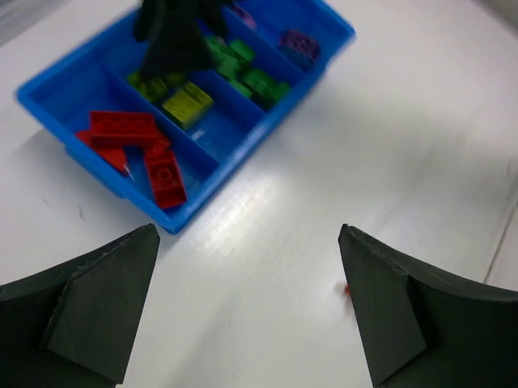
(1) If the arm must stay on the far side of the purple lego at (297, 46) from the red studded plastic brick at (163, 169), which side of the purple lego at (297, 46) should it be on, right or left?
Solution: right
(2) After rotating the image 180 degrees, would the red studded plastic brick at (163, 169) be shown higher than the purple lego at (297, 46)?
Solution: yes
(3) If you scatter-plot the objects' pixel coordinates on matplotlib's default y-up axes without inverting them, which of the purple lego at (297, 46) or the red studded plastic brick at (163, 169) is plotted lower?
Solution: the purple lego
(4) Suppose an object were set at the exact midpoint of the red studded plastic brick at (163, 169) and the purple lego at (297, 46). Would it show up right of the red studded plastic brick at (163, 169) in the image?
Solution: yes
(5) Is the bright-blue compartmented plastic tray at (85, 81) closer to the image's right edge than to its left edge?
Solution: no
